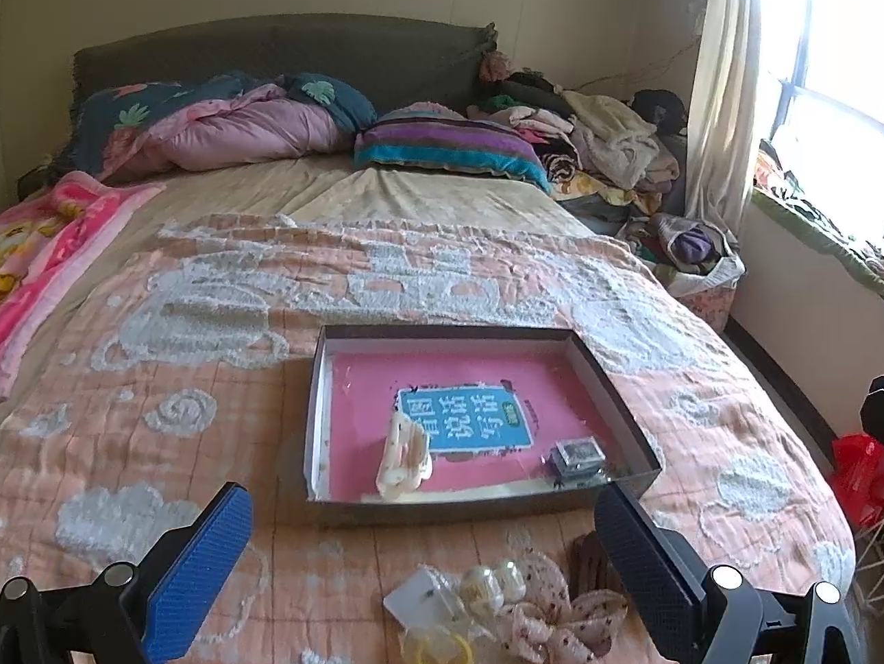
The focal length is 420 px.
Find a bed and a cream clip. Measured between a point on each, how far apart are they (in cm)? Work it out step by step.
Bed: pixel (100, 455), depth ≈ 31.0 cm
Cream clip: pixel (402, 459), depth ≈ 32.9 cm
Gap in the image plane ≈ 29.0 cm
Depth gap = 32.9 − 31.0 = 1.9 cm
Distance = √(gap in the image plane² + depth gap²) = √(29.0² + 1.9²) = 29.1 cm
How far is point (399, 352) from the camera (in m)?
0.48
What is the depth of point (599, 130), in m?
1.51
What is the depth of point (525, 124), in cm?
146.5
